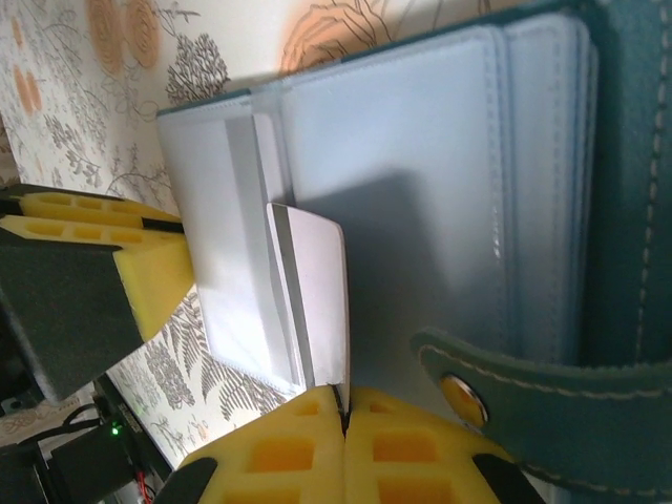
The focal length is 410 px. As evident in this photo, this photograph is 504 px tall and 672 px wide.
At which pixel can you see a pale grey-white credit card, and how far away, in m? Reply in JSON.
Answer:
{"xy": [316, 305], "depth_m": 0.101}

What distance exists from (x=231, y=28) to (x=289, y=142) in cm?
4.6

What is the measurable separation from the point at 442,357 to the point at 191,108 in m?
0.105

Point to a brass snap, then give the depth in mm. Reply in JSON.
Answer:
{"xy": [462, 397], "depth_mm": 73}

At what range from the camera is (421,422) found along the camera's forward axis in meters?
0.072

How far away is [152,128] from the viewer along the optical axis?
17.6 centimetres

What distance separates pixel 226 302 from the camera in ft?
0.483

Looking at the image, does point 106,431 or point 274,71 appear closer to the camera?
point 274,71

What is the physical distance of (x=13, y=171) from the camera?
51.2cm

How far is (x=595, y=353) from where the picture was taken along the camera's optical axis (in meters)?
0.070

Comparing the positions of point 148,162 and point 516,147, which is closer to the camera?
point 516,147

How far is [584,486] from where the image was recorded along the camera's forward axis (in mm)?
64

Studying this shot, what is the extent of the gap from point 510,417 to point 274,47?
0.102 meters

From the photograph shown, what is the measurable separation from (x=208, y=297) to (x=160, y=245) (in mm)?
27

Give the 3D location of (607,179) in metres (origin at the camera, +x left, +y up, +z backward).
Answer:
(-0.041, 0.011, -0.062)

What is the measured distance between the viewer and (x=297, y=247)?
10.5 centimetres

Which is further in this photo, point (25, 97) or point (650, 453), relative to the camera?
point (25, 97)

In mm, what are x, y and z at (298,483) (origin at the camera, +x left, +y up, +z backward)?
(6, -33, -58)

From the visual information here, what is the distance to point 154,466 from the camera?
0.350 m
